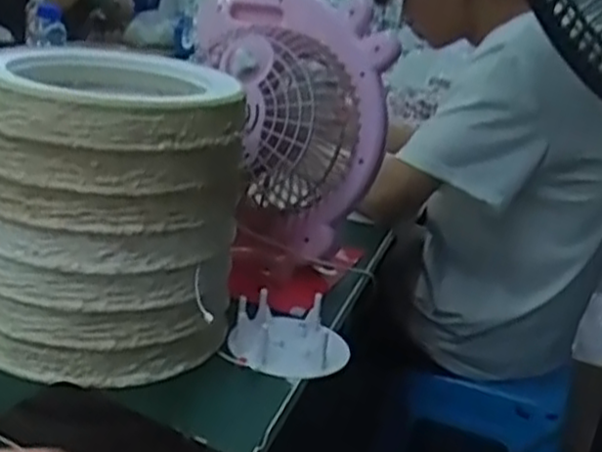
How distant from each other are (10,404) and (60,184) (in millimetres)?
179

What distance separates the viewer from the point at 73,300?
54.1 centimetres

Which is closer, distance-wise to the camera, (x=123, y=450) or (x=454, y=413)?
(x=123, y=450)

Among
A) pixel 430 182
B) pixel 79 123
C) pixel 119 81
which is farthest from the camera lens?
pixel 430 182

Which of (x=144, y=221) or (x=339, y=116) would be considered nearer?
(x=144, y=221)

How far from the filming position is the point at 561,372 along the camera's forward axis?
1.18 m

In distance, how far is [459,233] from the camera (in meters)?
1.11

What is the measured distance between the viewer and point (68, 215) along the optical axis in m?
0.52

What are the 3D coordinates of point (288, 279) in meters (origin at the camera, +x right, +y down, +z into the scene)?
(-0.013, 0.057, 0.804)

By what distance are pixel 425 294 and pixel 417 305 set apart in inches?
0.88

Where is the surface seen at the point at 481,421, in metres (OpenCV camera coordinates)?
(0.281, 0.304, 1.187)

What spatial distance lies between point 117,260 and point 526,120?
0.68 m

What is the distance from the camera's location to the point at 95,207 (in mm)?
523

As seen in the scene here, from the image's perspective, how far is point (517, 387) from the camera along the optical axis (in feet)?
3.88

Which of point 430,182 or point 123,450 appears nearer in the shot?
point 123,450

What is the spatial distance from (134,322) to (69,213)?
3.78 inches

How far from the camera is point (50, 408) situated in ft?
1.84

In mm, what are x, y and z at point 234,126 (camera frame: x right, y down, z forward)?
(-51, -75, 570)

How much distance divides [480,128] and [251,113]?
1.271 ft

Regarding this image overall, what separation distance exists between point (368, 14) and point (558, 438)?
758 mm

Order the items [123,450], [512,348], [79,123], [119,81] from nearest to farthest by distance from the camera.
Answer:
[79,123], [123,450], [119,81], [512,348]

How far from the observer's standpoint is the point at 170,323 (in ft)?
1.89

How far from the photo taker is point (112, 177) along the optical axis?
51.5 cm
